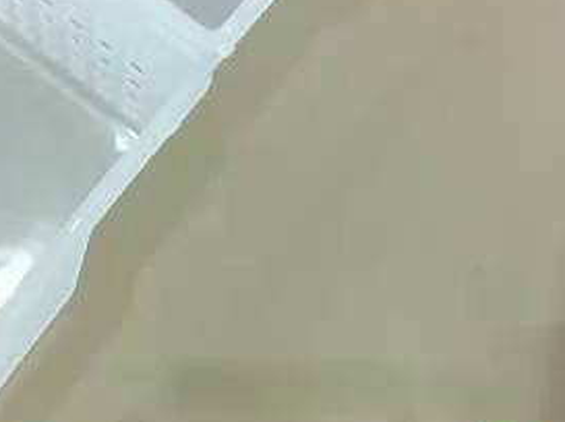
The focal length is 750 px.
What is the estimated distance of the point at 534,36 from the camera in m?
0.307

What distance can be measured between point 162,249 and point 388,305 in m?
0.085

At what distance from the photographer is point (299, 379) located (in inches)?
10.38

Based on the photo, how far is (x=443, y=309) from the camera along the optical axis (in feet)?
0.913

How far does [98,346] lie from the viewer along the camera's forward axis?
252mm

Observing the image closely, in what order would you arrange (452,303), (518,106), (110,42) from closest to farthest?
(110,42) → (452,303) → (518,106)

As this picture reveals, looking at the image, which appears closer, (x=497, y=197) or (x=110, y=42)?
(x=110, y=42)

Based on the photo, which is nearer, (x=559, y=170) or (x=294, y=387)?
(x=294, y=387)

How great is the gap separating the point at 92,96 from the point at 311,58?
0.277ft

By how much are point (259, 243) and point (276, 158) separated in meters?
0.032

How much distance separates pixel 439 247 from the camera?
28.2cm

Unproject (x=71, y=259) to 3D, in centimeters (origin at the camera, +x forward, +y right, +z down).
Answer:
(18.8, -5.4, 1.2)

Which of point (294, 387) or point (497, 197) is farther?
point (497, 197)

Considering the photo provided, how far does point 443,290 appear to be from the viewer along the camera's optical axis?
0.279 meters

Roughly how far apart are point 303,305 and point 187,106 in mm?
100

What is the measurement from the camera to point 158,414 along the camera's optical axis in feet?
0.828

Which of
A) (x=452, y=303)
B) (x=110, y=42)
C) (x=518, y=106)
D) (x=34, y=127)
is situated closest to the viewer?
(x=110, y=42)

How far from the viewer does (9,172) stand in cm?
25.4

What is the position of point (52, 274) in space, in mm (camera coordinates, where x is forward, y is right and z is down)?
(183, -58, 16)

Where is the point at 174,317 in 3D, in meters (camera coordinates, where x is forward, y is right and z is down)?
(0.259, -0.037, 0.037)

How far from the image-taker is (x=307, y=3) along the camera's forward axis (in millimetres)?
289

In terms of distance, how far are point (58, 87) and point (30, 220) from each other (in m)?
0.049

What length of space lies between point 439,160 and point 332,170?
44 mm
